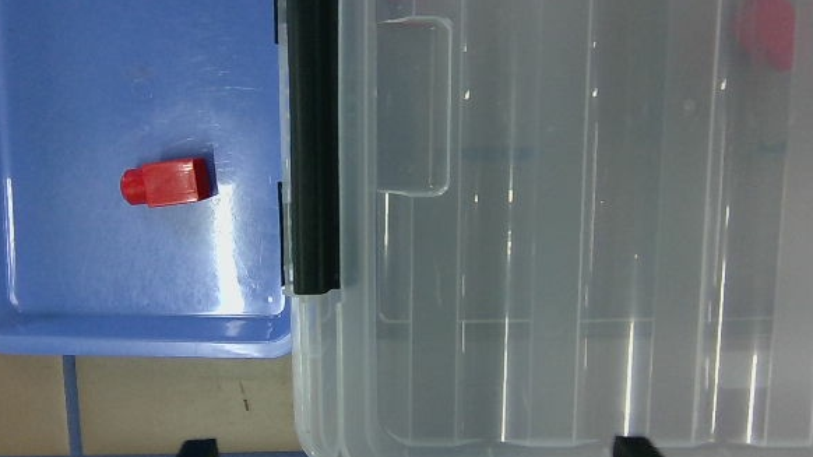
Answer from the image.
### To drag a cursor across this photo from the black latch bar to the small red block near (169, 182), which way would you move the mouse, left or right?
Left.

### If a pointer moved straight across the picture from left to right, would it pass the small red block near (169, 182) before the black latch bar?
Yes.

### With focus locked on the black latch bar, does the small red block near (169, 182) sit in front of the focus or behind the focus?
Behind the focus.

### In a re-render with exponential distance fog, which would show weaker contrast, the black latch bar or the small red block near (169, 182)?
The small red block.

